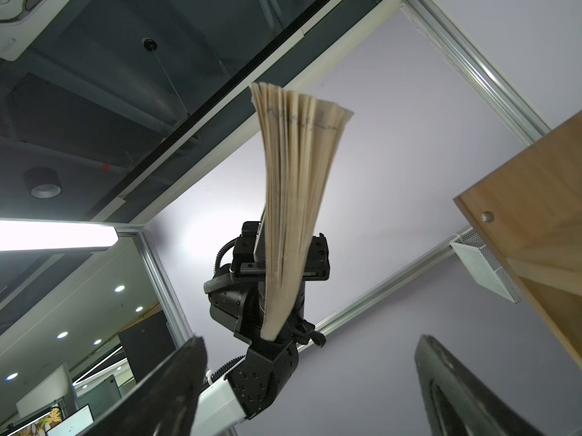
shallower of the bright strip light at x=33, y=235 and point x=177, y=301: the bright strip light at x=33, y=235
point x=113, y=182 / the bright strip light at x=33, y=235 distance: 222 centimeters
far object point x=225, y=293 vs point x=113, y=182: point x=113, y=182
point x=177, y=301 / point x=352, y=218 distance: 58 centimeters
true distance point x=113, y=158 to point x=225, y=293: 258 centimeters
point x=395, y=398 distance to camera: 57 centimeters
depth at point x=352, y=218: 63 centimeters
